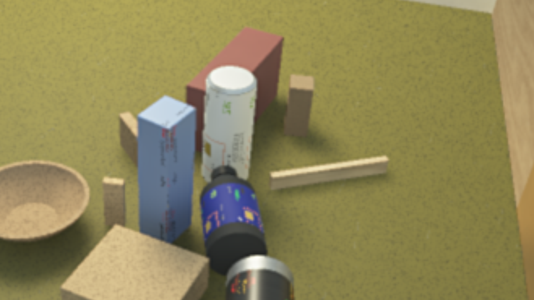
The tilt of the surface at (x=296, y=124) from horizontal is 90°.
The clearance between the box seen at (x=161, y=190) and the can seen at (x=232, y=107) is 63 mm.
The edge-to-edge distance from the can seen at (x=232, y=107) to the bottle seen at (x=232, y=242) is 9 mm.
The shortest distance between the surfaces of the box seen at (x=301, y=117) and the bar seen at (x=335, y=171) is 80 mm.
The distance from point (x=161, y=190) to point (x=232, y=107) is 120 mm.
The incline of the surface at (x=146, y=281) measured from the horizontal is 0°.
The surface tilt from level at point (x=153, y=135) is 90°.
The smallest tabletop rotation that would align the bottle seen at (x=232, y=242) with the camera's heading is 12°.
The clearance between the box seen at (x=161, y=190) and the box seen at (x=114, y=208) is 18 mm.
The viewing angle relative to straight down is 54°.
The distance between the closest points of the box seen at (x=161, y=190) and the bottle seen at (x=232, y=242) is 8 mm.
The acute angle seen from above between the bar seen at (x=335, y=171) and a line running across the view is 19°.
